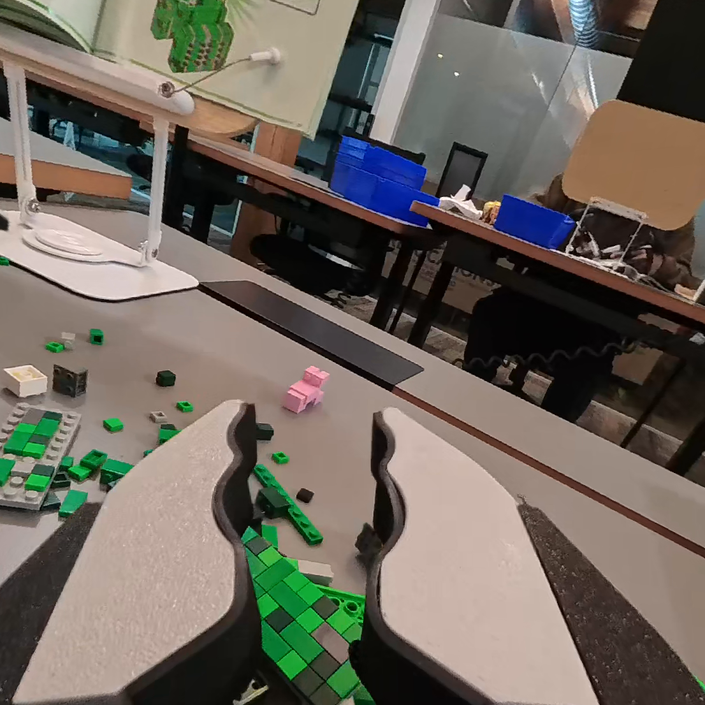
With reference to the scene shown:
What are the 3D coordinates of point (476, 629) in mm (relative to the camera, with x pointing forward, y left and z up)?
(66, -17, -39)

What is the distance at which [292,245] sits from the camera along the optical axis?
2559 millimetres

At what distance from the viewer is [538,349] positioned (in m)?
1.705

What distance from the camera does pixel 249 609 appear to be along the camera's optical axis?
67 millimetres

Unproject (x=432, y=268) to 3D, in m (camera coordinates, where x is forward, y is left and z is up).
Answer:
(4.177, -0.573, 0.543)

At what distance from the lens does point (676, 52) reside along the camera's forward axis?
1.391 meters

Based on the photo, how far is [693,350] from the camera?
1.487m

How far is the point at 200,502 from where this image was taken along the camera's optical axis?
8.6cm

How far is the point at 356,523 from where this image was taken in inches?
10.73

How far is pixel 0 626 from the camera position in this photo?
0.197 feet

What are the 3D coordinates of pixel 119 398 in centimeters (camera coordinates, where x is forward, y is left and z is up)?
(30.7, 14.6, -3.3)

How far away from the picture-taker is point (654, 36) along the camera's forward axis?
1402 millimetres
